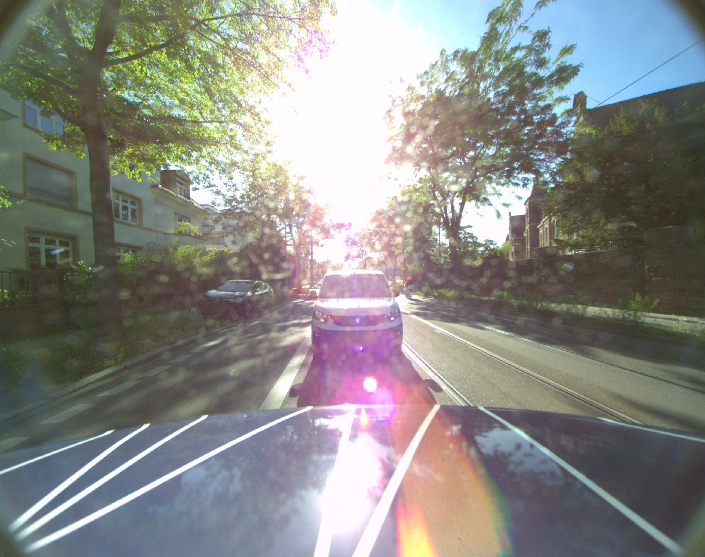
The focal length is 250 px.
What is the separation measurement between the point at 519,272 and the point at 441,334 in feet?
34.3

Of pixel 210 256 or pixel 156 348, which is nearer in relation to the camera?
pixel 156 348

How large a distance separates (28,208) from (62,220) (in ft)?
4.15

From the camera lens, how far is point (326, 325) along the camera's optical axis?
4336mm

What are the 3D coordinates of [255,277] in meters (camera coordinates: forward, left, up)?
(23.31, 9.29, 0.32)

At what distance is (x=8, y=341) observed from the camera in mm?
6074

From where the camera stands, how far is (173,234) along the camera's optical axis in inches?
732

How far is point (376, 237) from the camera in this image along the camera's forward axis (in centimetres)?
4987

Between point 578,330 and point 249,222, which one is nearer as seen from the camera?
point 578,330

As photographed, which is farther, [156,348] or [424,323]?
[424,323]

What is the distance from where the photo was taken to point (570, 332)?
7.22m

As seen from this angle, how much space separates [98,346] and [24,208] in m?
11.0

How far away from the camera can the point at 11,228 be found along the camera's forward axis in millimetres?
9965

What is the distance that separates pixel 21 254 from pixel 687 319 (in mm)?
24009

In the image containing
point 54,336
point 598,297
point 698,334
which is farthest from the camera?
point 598,297

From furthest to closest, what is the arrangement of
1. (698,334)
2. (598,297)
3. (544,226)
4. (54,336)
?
(544,226)
(598,297)
(54,336)
(698,334)

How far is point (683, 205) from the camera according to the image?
11.4m

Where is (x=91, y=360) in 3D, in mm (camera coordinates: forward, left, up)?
(4704, 4987, -1497)

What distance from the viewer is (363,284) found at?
19.3 feet

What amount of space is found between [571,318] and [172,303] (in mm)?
16305

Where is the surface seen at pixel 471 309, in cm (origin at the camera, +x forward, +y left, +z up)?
(1258, -597, -143)

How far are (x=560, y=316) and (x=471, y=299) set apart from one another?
5.60m

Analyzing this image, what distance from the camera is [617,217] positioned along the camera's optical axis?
13.6m
